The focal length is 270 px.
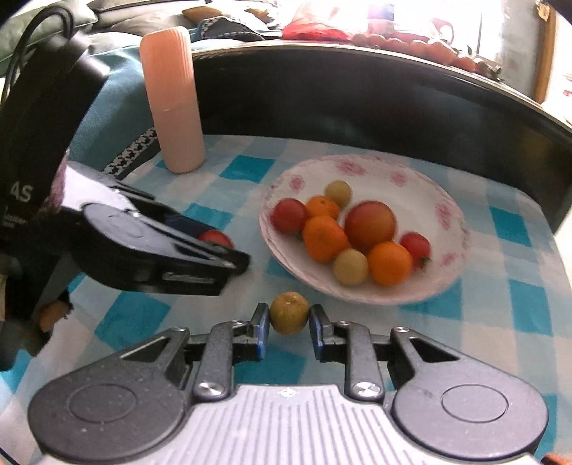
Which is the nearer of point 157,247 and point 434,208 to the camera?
point 157,247

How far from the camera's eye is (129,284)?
93 millimetres

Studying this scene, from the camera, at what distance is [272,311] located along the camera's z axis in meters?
0.14

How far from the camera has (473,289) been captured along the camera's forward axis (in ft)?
0.62

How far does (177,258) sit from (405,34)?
527 millimetres

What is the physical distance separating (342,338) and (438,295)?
0.14m

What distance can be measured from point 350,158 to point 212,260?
206 mm

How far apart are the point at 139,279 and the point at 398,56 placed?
313 millimetres

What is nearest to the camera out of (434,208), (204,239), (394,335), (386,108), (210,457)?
(210,457)

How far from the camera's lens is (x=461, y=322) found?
0.17 m

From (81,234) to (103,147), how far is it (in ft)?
0.90

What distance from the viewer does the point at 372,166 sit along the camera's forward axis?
10.70 inches

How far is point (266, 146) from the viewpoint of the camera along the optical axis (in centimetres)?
36.1

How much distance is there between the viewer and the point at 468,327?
167 millimetres

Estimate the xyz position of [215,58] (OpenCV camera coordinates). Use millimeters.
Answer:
(-100, -262, 289)

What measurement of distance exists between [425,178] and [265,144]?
225 millimetres

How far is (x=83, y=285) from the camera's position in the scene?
8.01 inches

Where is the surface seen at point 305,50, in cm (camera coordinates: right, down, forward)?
(2.1, -23.4, 25.1)

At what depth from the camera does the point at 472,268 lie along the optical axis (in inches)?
8.06

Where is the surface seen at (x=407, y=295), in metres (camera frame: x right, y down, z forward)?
(0.079, 0.031, 0.162)

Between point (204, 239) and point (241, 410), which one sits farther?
point (204, 239)

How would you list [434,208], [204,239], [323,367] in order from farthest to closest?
[434,208] → [204,239] → [323,367]

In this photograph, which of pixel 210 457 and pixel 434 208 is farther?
pixel 434 208
